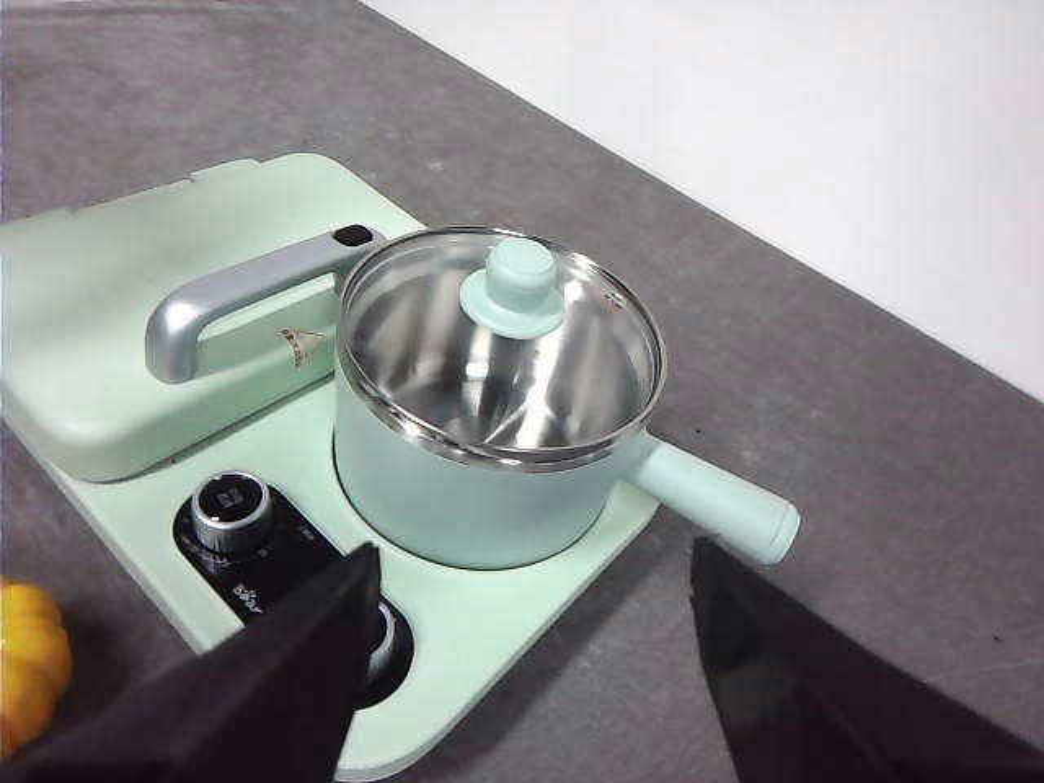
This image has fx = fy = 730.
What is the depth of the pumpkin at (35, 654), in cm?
29.3
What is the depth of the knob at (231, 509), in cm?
33.3
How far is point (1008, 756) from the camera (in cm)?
6.5
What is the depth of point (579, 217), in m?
0.714
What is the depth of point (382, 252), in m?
0.360
